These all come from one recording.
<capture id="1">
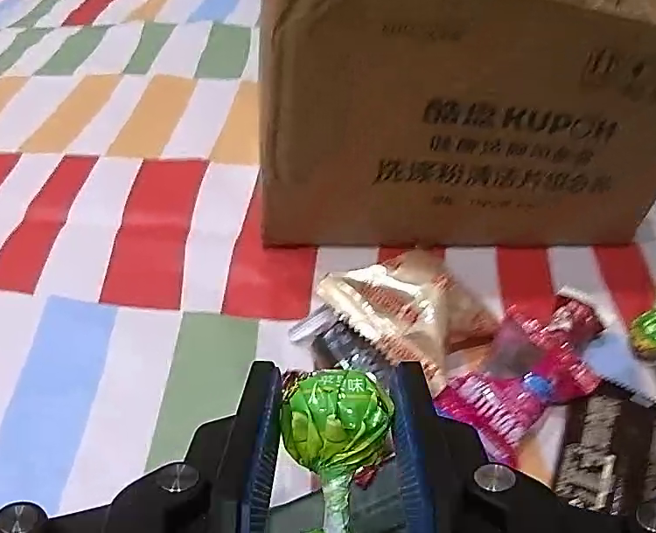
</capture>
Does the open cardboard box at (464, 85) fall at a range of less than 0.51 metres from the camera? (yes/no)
yes

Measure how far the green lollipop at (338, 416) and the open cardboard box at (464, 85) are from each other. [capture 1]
0.158 metres

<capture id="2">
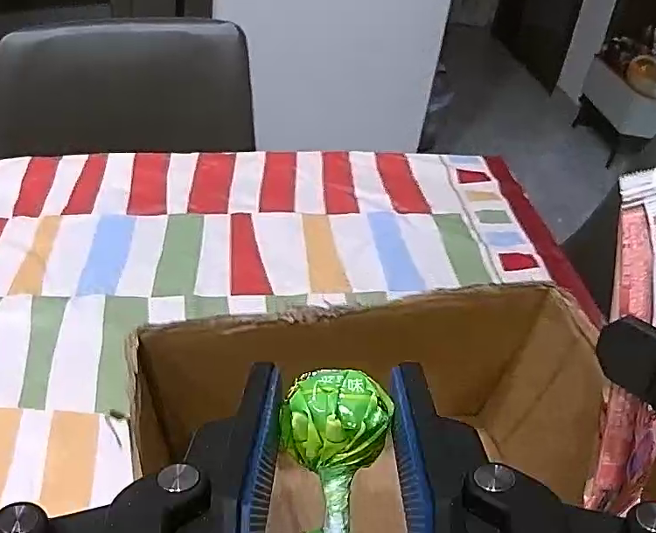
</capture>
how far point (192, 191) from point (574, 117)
2.425 metres

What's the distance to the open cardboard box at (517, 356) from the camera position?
0.327 metres

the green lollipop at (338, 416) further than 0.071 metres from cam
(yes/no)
yes

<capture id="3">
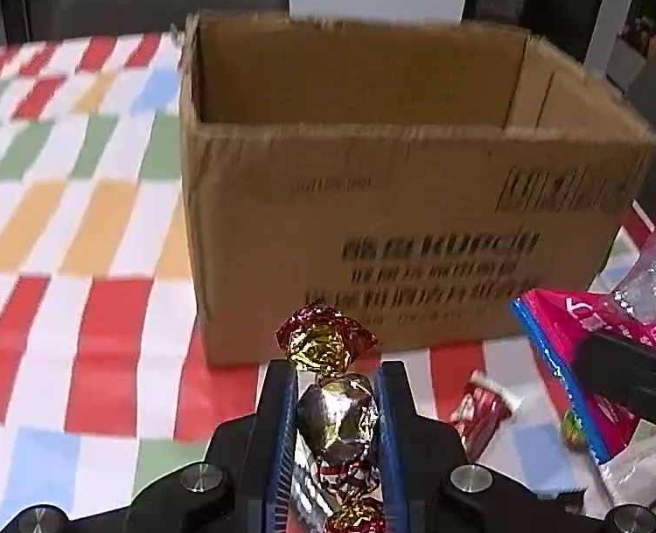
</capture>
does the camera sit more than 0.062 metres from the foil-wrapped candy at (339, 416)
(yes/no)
yes

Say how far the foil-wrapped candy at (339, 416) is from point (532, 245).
0.186 metres

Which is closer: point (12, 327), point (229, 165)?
point (229, 165)

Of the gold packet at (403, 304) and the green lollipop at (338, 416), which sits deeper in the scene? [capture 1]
the gold packet

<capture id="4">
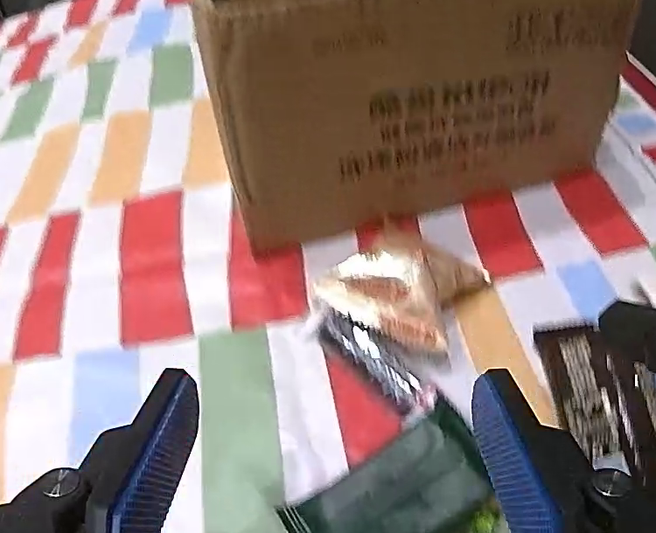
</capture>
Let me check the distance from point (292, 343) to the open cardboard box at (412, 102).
0.133 metres

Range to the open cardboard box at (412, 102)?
0.245 metres

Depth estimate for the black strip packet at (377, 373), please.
0.241 metres

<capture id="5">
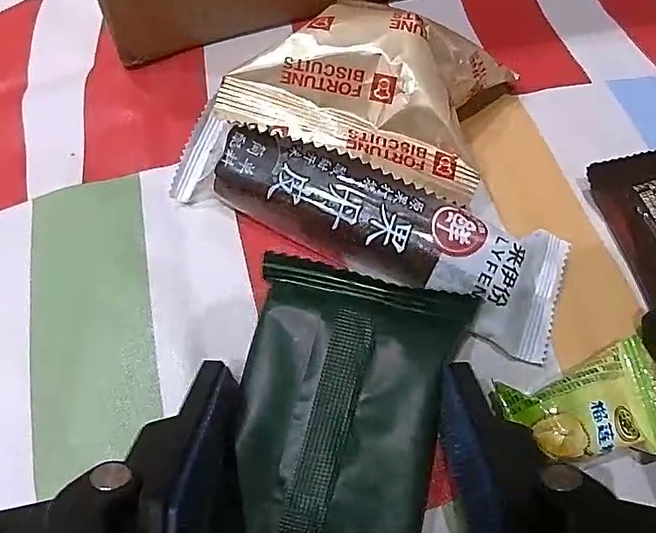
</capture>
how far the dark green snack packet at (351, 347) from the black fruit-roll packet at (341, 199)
0.037 metres

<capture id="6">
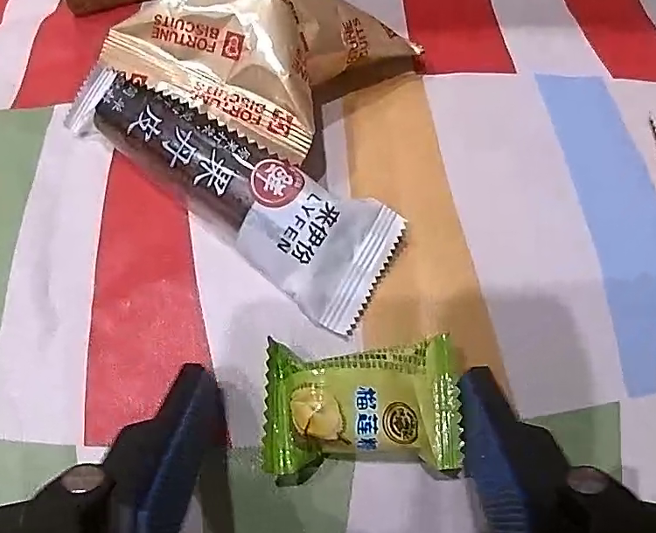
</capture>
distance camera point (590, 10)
0.185 metres

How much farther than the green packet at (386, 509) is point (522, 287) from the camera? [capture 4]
0.083 metres

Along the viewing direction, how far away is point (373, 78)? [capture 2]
1.375 metres

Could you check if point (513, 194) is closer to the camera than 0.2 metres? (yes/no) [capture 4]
no

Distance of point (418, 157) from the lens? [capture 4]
0.275 metres

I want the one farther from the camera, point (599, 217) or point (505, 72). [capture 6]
point (505, 72)

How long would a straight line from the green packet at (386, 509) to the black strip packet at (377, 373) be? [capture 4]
0.064 metres

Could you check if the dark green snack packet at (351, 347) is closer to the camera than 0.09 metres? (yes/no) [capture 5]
no

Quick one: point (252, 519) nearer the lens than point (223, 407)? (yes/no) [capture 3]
yes

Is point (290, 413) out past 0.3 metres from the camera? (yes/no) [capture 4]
no

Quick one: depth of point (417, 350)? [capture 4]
0.252 metres

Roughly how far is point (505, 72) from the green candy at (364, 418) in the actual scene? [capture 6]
0.125 metres

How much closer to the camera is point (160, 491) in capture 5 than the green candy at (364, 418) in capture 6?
0.035 metres

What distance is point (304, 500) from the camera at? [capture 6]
0.115 metres

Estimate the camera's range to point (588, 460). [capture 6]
0.118 metres

